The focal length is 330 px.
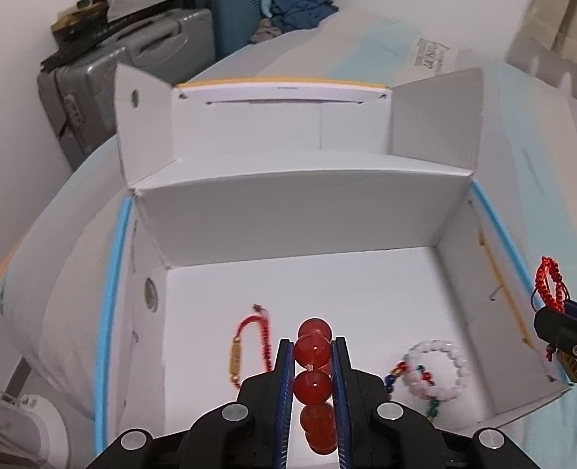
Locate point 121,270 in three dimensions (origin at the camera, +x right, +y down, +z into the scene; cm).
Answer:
(-12.6, 2.4, 22.4)

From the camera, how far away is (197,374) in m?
0.284

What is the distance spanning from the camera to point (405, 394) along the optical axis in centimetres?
27.1

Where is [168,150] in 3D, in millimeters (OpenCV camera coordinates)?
(-168, -121, 434)

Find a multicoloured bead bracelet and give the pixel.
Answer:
(402, 386)

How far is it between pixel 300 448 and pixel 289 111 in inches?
17.46

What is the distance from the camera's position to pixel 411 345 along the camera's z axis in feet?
1.004

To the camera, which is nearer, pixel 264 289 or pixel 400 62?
pixel 264 289

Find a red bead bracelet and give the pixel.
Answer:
(313, 379)

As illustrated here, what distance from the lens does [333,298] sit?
339 mm

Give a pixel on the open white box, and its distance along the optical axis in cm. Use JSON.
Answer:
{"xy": [303, 220], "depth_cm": 32.8}

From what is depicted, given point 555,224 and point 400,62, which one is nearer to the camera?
point 555,224

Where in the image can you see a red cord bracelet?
(249, 343)

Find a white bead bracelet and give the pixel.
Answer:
[437, 365]

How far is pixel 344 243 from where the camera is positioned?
36.3cm

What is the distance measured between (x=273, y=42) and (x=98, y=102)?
555 mm

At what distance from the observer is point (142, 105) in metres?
0.310

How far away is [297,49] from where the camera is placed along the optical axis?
82.9 cm

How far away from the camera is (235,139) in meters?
0.483

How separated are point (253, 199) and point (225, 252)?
8.1 cm

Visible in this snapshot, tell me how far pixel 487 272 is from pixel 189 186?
0.292 meters
